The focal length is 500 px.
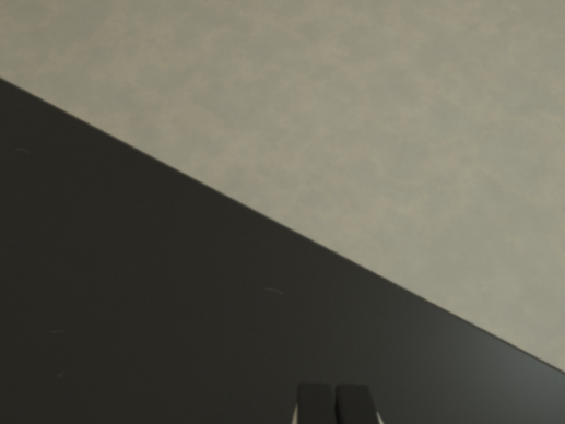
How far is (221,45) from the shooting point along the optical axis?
4.088 ft

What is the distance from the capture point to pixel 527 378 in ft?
0.692

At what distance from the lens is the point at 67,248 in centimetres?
23.6

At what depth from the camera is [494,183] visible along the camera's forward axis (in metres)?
1.063

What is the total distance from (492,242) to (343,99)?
459mm

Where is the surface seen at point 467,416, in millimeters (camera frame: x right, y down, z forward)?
(75, 83, 203)

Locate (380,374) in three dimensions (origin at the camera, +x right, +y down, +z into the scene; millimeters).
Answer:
(41, 68, 210)

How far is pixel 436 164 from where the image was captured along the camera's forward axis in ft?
3.554

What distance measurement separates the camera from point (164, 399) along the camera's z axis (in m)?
0.204

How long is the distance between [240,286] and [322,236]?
76.8 cm

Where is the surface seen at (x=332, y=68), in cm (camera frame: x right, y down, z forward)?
(12.3, -35.1, 121.8)

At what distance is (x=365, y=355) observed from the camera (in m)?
0.214

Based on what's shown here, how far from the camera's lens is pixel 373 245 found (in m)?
0.983

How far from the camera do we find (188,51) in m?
1.232

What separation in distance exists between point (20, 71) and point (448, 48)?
41.13 inches
